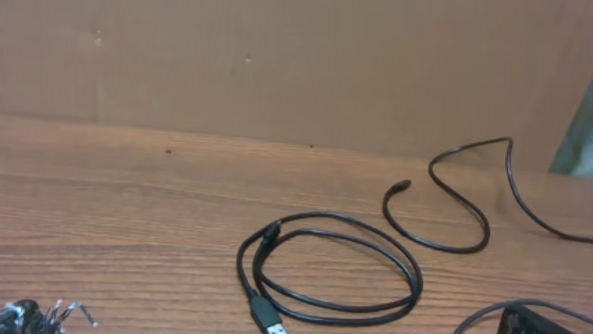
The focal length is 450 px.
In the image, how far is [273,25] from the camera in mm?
573

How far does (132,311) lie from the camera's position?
329 millimetres

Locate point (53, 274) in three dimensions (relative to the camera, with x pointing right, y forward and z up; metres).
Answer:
(-0.191, 0.347, -0.085)

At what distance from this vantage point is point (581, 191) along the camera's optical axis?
65.8cm

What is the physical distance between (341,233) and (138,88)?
13.22 inches

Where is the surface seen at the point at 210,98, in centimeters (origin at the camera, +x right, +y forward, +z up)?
(-11.7, 60.8, 9.4)

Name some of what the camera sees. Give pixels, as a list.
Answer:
- coiled cable (270, 322)

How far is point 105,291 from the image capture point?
34.1 cm

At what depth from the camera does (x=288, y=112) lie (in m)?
0.625

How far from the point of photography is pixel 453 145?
2.186 feet

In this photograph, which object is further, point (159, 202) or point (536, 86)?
point (536, 86)

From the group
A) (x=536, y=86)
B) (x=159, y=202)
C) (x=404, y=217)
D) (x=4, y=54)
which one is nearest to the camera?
(x=159, y=202)

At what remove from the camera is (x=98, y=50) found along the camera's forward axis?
569 millimetres

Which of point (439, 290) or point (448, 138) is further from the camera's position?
point (448, 138)

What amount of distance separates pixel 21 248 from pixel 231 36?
1.137ft

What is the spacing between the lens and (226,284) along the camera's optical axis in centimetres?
37.1

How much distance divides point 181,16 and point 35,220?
0.988 feet

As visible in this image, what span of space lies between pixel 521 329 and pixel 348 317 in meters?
0.288
